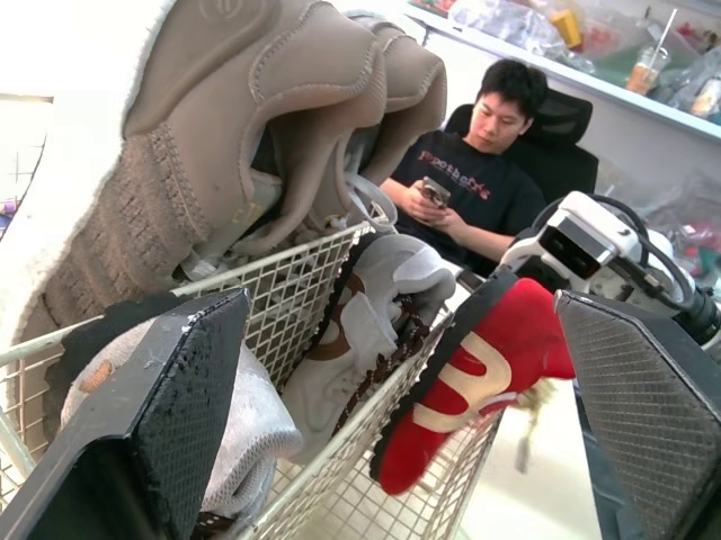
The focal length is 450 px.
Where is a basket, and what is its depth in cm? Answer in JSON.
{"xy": [284, 304], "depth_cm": 25.4}
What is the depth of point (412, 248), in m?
0.268
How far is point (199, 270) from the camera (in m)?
0.188
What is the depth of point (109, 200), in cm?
16.5
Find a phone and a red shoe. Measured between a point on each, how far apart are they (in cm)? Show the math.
Phone: pixel (434, 191), depth ~ 104.6 cm
Red shoe: pixel (504, 342), depth ~ 24.1 cm
Difference in the image plane ~ 23.8 cm
Depth difference = 104.6 - 24.1 = 80.5 cm
Straight-line distance = sqrt(difference in the image plane**2 + depth difference**2) = sqrt(23.8**2 + 80.5**2) = 83.9 cm
